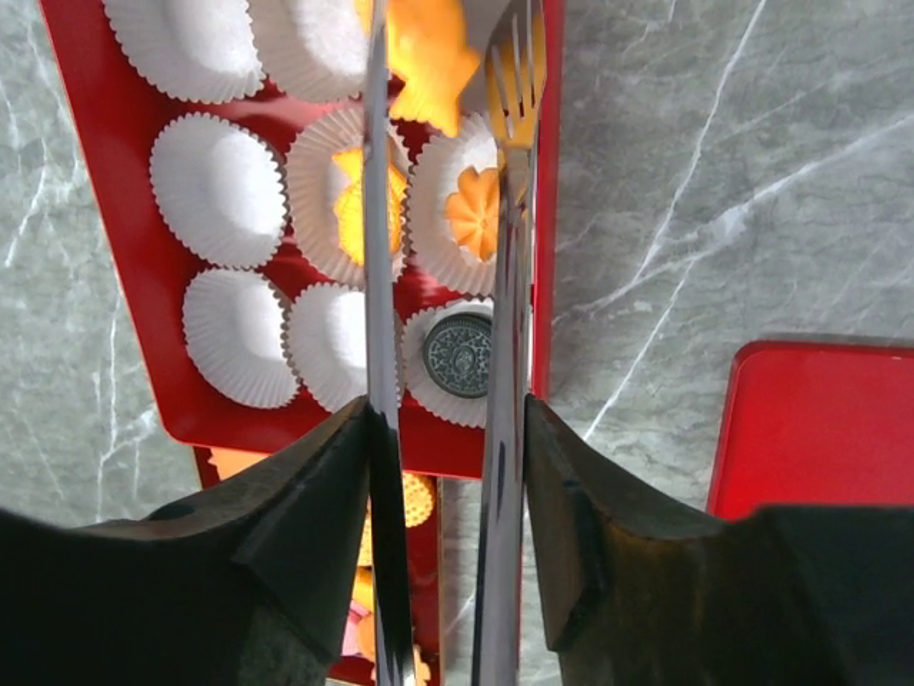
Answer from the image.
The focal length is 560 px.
Prompt: Quick check: does the tray at (119, 110) need to move right to match the stationary gripper's horizontal position?
Response: yes

Prompt: In the wrist camera's frame, what's the left/right, up/down and forward/back translation from the orange flower cookie at (471, 207) to the tray at (119, 110)? In mm, please. No need to be exact.
Response: 159 mm left, 42 mm up, 11 mm back

